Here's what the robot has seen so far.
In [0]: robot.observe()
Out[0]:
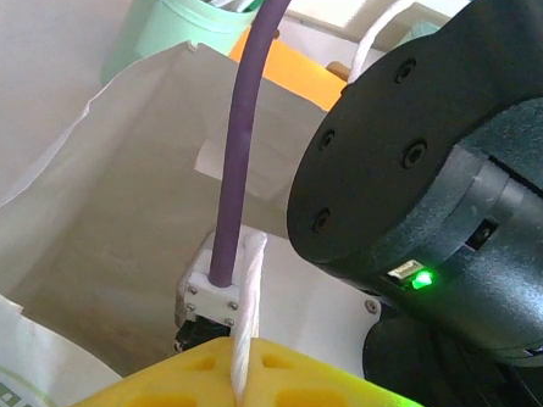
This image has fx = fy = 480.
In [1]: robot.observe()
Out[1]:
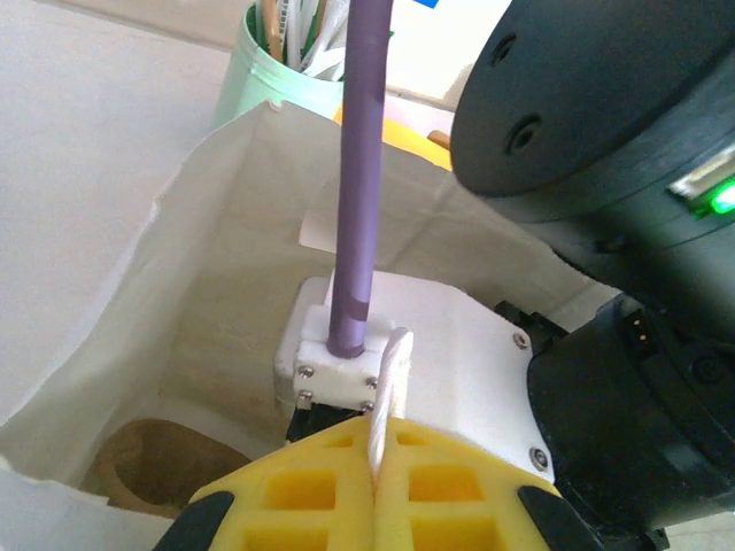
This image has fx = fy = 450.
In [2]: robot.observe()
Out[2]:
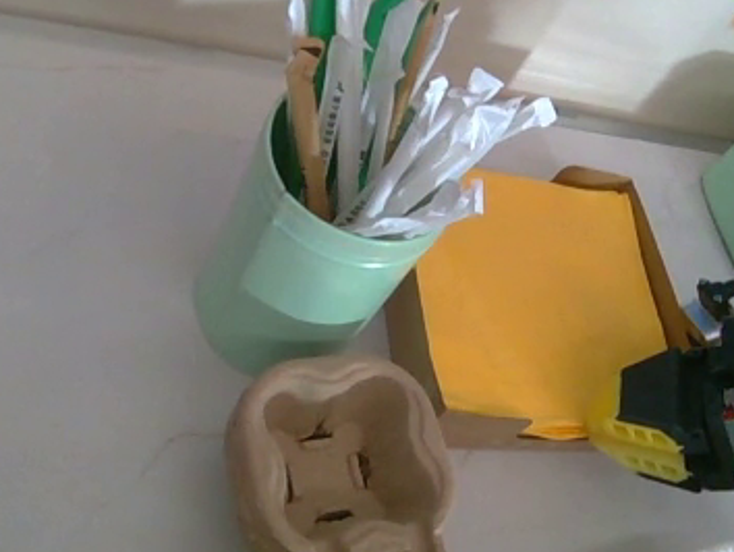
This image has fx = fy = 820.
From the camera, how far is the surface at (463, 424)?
19 in

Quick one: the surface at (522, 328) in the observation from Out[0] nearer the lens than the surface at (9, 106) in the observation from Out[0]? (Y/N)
Y

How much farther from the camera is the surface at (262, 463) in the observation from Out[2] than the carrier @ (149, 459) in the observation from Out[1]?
4 in

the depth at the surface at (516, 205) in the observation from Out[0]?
3 in

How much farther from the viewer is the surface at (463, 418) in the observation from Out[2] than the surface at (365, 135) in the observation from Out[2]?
3 in

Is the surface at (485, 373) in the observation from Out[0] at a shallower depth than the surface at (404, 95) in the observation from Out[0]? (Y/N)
N

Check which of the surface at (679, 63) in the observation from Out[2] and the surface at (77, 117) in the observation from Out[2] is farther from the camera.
the surface at (679, 63) in the observation from Out[2]

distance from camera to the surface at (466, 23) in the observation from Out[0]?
4 in

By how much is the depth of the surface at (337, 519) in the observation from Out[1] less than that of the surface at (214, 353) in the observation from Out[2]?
17 in

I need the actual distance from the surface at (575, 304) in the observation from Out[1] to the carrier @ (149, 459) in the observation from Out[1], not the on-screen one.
10 in

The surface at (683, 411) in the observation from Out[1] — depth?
4 in

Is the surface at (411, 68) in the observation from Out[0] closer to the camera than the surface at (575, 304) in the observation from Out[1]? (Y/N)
Y

